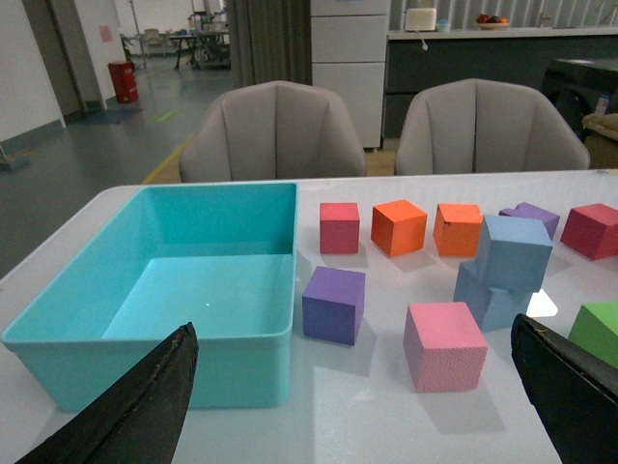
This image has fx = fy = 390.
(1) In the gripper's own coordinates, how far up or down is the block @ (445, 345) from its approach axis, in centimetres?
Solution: It's 18.6 cm down.
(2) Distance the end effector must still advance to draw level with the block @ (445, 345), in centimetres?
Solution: 17.1 cm along the approach axis.
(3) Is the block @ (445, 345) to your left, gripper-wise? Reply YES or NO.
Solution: NO
